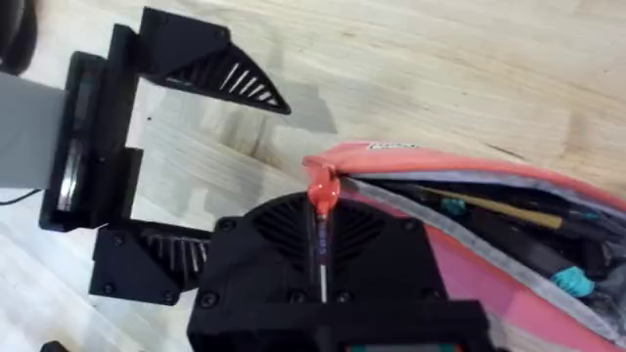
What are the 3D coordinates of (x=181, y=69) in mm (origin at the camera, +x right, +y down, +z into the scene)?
(-84, -62, 220)

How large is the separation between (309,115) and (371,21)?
4.18 inches

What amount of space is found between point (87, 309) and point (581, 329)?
46.8cm

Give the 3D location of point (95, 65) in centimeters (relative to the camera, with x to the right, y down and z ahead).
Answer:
(-12.1, -5.8, 19.5)

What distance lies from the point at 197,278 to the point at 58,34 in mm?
449

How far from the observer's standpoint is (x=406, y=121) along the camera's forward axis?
31.4 centimetres

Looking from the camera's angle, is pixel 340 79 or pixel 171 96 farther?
pixel 171 96

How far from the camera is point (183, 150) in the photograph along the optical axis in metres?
0.389

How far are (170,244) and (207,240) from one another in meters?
0.023

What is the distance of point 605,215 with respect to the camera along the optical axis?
217 millimetres

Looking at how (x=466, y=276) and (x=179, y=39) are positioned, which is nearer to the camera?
(x=179, y=39)

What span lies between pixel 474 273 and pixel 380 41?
215mm

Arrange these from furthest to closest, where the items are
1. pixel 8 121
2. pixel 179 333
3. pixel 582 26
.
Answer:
1. pixel 179 333
2. pixel 582 26
3. pixel 8 121

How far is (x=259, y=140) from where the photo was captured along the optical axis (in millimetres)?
360

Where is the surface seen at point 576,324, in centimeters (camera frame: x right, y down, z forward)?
(16.9, 10.0, 23.3)

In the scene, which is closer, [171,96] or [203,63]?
[203,63]

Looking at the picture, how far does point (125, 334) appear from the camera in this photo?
1.255 ft

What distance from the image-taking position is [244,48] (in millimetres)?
381

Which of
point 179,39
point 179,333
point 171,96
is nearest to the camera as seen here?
point 179,39

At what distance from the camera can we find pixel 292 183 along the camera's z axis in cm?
34.2

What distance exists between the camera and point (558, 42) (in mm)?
283

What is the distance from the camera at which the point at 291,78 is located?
35.7 cm

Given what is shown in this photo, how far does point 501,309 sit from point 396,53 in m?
0.224
